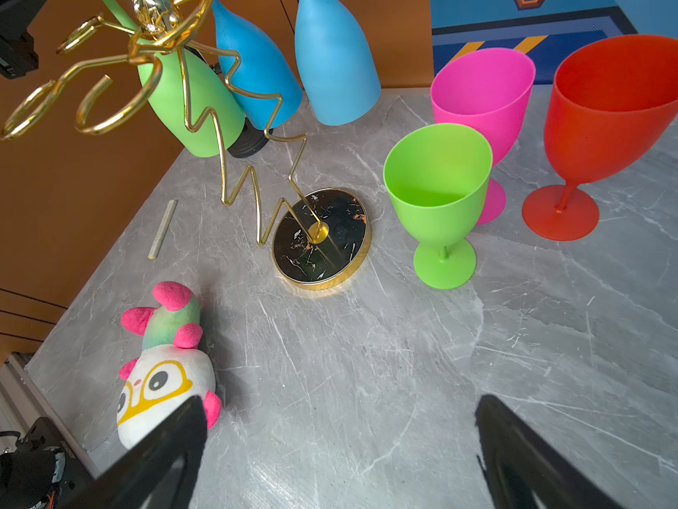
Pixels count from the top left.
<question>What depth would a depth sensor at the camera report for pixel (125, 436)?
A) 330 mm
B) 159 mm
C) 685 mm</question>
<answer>A</answer>
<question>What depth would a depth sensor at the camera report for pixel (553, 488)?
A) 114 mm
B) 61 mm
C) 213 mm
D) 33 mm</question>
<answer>B</answer>
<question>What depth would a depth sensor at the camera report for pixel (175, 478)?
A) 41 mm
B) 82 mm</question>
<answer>B</answer>
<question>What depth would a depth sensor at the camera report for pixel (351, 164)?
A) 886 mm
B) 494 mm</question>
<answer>B</answer>
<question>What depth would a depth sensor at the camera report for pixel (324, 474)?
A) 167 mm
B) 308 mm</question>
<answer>B</answer>
